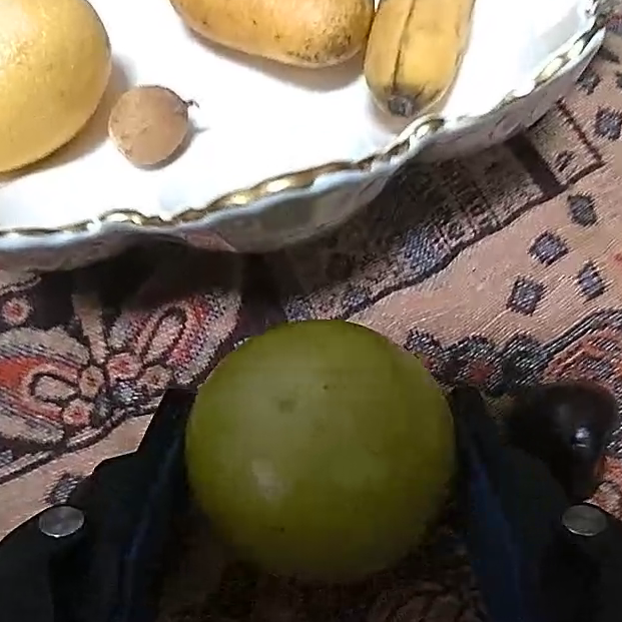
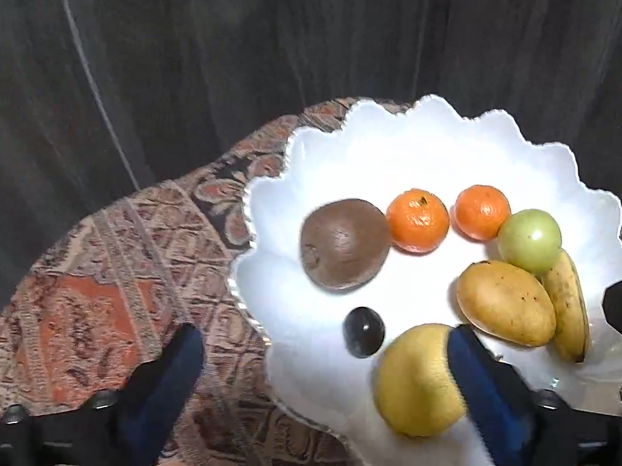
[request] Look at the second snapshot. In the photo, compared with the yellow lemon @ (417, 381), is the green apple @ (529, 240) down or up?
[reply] up
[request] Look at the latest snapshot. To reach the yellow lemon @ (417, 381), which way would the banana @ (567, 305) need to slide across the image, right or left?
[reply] left
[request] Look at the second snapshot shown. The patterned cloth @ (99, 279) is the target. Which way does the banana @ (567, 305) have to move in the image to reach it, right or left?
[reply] left
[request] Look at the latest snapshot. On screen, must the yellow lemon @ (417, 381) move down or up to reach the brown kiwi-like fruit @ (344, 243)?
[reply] up
